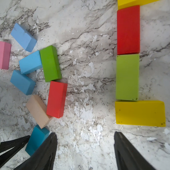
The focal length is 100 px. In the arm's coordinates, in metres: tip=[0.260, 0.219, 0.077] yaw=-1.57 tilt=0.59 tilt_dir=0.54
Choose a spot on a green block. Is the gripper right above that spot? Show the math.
Green block: at (127, 77)
Where the gripper would land: (97, 117)
Offset right in the picture ≈ 0.045 m
Offset up in the picture ≈ 0.063 m
Picture right, in the arm's axes = (cos(yaw), sin(yaw)) = (cos(-1.57), sin(-1.57)) = (0.001, -1.000)
Picture up, in the arm's axes = (-sin(yaw), cos(yaw)) = (1.000, 0.001)
Move = offset right · picture right + offset up · picture up = 0.045 · (0.001, -1.000) + 0.063 · (1.000, 0.001) = (0.063, -0.045) m
Goal = tip + move = (0.260, 0.219) + (0.063, -0.045) = (0.323, 0.174) m
Length of the move = √(0.063² + (-0.045)²) = 0.077 m
Lined up (within 0.02 m)? 0.077 ≥ 0.02, so no
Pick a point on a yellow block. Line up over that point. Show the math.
Yellow block: at (139, 113)
Where the gripper would land: (97, 117)
Offset right in the picture ≈ 0.060 m
Offset up in the picture ≈ 0.016 m
Picture right, in the arm's axes = (cos(yaw), sin(yaw)) = (cos(-1.57), sin(-1.57)) = (0.001, -1.000)
Picture up, in the arm's axes = (-sin(yaw), cos(yaw)) = (1.000, 0.001)
Move = offset right · picture right + offset up · picture up = 0.060 · (0.001, -1.000) + 0.016 · (1.000, 0.001) = (0.016, -0.060) m
Goal = tip + move = (0.260, 0.219) + (0.016, -0.060) = (0.276, 0.159) m
Length of the move = √(0.016² + (-0.060)²) = 0.062 m
Lined up to begin with (within 0.02 m)? 0.062 ≥ 0.02, so no
